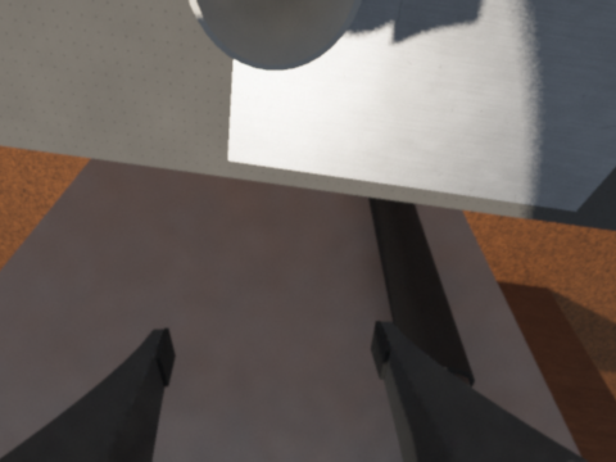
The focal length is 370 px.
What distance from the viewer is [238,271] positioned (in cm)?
64.5

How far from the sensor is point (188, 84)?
0.898ft

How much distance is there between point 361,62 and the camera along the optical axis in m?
0.265

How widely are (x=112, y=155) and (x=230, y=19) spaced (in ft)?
0.618

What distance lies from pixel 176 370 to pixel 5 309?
0.274 meters

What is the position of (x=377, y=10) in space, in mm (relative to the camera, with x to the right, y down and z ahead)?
(44, -140, 244)

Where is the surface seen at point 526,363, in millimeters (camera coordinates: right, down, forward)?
(338, 208, 624)

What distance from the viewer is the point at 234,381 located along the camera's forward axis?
502 millimetres

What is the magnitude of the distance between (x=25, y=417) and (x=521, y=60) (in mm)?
607

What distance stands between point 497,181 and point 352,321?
0.350 m

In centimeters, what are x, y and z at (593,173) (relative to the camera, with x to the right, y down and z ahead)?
(22.9, -4.6, 33.0)

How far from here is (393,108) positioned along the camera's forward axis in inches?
11.34

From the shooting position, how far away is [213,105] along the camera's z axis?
28.6 cm

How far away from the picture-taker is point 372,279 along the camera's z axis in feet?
2.277

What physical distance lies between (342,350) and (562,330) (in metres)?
1.493

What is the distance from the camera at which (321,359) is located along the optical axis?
55.4cm

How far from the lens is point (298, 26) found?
8.05 inches
